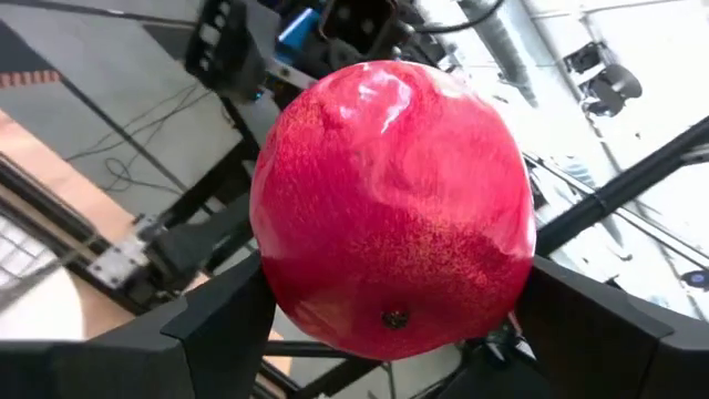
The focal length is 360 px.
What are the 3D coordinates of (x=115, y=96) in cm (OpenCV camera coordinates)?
(-159.0, -69.7, 233.8)

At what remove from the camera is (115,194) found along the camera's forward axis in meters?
1.86

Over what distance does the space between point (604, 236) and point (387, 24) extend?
4780 millimetres

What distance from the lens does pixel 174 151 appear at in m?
2.51

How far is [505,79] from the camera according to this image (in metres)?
4.18

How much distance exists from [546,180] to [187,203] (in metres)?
4.14

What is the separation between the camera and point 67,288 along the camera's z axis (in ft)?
1.69

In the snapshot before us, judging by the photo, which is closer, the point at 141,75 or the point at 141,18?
the point at 141,75

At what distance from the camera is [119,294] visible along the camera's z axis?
563mm

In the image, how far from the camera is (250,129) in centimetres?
114.2

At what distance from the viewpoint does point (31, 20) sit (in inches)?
84.38

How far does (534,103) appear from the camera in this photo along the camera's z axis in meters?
4.07

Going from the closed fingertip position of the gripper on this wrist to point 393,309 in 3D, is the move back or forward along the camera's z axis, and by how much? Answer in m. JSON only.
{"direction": "back", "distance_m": 0.029}

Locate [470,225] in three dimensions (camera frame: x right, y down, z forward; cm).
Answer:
(2.4, 0.5, 7.5)

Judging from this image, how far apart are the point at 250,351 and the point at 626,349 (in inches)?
3.00

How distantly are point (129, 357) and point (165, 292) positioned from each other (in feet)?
2.11

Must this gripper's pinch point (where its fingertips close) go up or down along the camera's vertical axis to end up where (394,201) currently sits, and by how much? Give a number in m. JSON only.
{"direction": "up", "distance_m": 0.019}

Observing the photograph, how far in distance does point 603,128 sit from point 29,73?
4524mm

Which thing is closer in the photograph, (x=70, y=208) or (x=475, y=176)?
(x=475, y=176)

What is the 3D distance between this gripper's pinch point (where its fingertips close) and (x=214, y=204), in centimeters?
123.2

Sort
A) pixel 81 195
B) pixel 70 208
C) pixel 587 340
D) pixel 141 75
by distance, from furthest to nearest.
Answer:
pixel 141 75 → pixel 81 195 → pixel 70 208 → pixel 587 340

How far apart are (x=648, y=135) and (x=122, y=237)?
4.06 m

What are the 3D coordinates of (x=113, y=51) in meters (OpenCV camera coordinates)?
(-1.811, -1.124, 2.637)

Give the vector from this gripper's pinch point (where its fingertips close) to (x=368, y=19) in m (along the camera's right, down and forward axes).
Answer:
(-0.002, -0.149, 0.143)

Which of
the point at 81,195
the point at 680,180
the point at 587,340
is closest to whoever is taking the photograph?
the point at 587,340

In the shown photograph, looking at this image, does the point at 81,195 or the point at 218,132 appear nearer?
the point at 81,195

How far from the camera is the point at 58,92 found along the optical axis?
194.7cm
